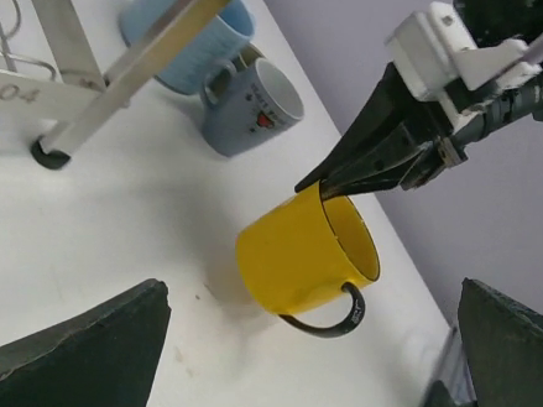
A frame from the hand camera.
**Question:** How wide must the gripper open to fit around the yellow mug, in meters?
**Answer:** 0.108

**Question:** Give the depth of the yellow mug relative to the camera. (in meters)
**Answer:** 0.344

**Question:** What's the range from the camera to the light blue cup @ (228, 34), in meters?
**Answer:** 0.437

